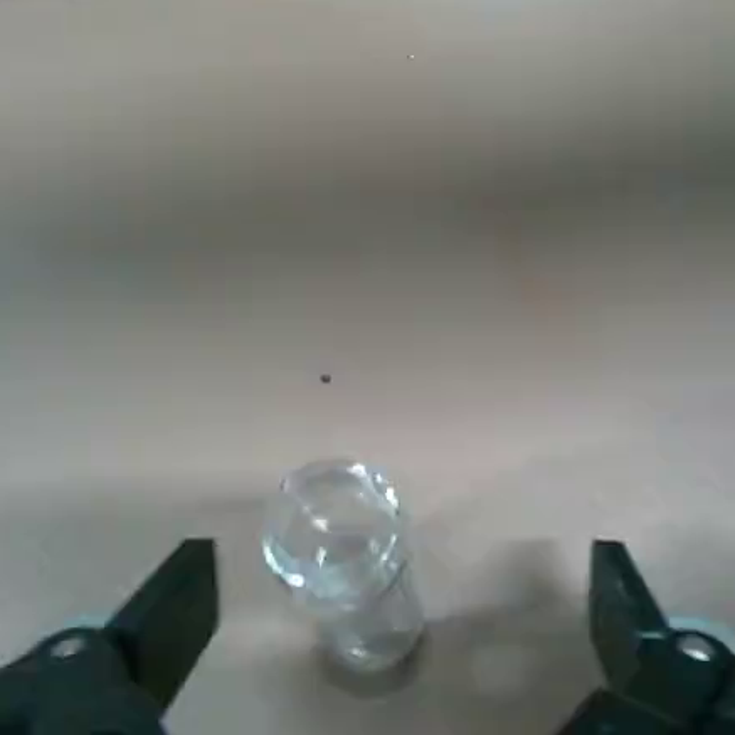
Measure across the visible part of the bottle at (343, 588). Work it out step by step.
Actual size ~ 5.4 cm
Endpoints: (319, 461), (359, 671)
Apparent size = sqrt((359 - 319)**2 + (671 - 461)**2) = 214 px
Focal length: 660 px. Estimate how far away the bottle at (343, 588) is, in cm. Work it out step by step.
Distance from the camera = focal length * actual size / apparent size = 660 * 5.4 / 214 = 16.7 cm
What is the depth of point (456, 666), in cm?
16.2
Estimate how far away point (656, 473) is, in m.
0.19
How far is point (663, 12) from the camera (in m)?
0.31
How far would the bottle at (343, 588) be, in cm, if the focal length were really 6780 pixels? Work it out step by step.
Distance from the camera = focal length * actual size / apparent size = 6780 * 5.4 / 214 = 171.1 cm
